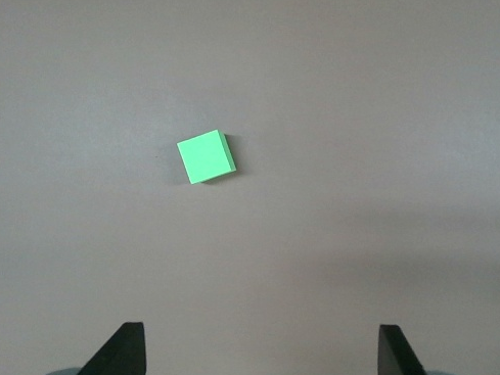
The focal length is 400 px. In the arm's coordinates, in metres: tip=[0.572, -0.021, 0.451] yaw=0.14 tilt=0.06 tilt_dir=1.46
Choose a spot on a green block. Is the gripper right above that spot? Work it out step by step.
Green block: pixel (207, 157)
Where the gripper would land: (276, 228)
Gap right in the image ≈ -0.093 m
Gap up in the image ≈ 0.108 m
Image right, in the arm's axes = (cos(yaw), sin(yaw)) = (cos(0.14), sin(0.14)) = (0.990, 0.140)
Image up, in the arm's axes = (-sin(yaw), cos(yaw)) = (-0.140, 0.990)
Move = gap right × image right + gap up × image up = -0.093 × (0.990, 0.140) + 0.108 × (-0.140, 0.990) = (-0.107, 0.094) m
Goal = tip + move = (0.572, -0.021) + (-0.107, 0.094) = (0.465, 0.073) m
Distance to move = √((-0.107)² + 0.094²) = 0.142 m
Lined up (within 0.02 m)? 0.142 ≥ 0.02, so no
